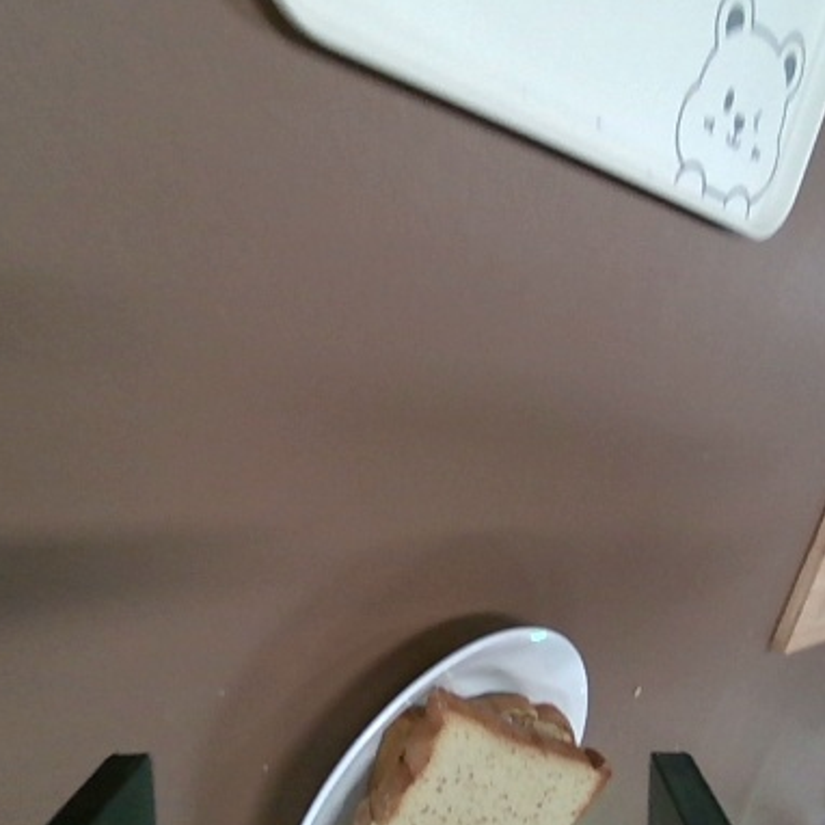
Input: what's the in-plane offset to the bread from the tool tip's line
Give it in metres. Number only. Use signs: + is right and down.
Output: 0.022, 0.122
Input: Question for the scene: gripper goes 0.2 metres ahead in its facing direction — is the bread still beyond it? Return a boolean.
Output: true
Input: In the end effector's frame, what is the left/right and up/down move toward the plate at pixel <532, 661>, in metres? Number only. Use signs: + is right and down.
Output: 0.052, 0.078
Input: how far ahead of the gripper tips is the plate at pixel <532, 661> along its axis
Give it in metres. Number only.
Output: 0.292
